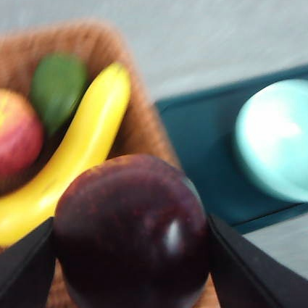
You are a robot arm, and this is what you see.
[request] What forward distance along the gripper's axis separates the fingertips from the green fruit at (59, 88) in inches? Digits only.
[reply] 7.5
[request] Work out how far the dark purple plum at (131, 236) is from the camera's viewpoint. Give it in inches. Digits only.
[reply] 3.7
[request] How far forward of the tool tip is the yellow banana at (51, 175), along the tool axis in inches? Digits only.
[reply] 5.8
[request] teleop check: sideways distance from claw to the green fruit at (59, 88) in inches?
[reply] left 2.7
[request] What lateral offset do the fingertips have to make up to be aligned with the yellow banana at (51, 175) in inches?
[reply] left 2.7
